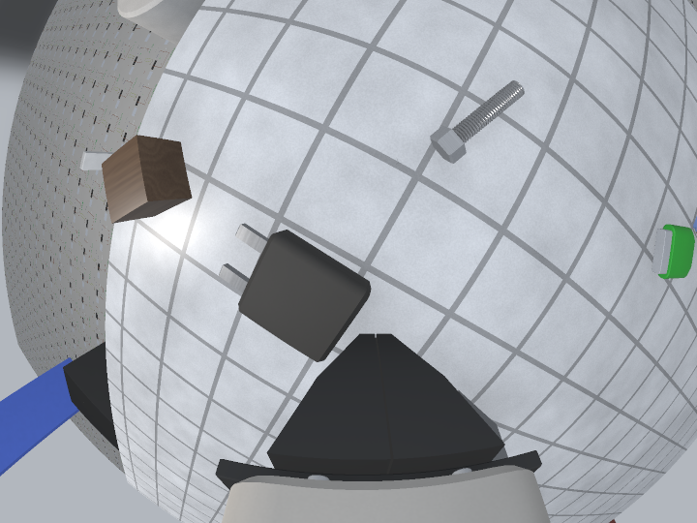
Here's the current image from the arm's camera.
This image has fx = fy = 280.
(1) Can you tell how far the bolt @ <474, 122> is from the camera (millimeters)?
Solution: I'd say 94mm.
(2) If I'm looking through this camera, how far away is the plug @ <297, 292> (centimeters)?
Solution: Depth: 11.3cm.
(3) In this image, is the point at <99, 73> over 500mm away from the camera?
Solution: Yep.
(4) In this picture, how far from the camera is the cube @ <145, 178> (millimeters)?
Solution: It's roughly 98mm from the lens.
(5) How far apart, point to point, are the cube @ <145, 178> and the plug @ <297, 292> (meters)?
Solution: 0.084m
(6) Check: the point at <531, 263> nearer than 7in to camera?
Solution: Yep.
